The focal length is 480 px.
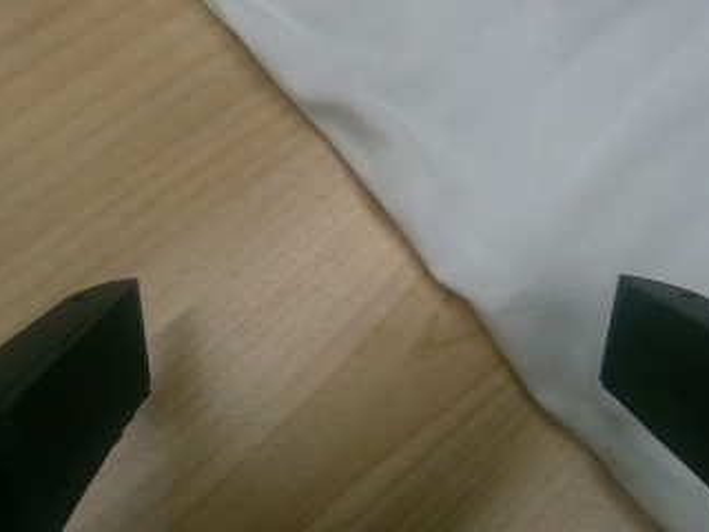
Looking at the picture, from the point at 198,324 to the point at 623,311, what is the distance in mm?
85

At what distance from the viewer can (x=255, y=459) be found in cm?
10.1

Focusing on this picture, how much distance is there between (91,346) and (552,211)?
0.106 m

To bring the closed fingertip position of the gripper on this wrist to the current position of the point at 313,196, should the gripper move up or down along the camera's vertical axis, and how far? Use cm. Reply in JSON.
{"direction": "up", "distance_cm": 2.5}

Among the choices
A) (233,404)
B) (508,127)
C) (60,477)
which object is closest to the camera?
(60,477)

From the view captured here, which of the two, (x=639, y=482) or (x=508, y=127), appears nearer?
(x=639, y=482)

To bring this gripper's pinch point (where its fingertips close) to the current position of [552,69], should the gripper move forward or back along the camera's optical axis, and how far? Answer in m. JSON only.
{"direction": "forward", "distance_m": 0.020}

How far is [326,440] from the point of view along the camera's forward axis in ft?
0.339

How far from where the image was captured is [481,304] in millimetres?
113

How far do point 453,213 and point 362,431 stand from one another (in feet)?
0.181

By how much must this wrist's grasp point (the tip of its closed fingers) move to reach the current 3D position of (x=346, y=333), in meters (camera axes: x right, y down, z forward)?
(-0.004, 0.008, -0.004)

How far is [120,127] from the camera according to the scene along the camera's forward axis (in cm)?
11.9

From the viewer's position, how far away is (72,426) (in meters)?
0.063

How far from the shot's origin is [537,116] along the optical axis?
0.130 m

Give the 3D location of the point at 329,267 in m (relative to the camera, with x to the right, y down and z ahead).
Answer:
(-0.006, 0.000, 0.114)

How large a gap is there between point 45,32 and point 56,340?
0.108m

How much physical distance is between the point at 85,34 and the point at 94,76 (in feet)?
0.047

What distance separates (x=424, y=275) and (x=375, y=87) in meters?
0.052

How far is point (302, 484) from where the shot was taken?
3.96 inches

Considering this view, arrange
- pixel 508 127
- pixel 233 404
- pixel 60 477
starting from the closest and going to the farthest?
pixel 60 477 < pixel 233 404 < pixel 508 127

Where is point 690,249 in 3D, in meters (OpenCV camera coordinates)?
(0.083, -0.004, 0.123)

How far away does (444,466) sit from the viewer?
4.10 inches

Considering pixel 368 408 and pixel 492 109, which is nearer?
pixel 368 408

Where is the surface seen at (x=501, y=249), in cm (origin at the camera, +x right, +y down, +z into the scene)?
(3.5, -0.4, 11.7)

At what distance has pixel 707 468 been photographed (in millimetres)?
73

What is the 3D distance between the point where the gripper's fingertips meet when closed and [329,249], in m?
0.014

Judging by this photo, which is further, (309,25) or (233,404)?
(309,25)
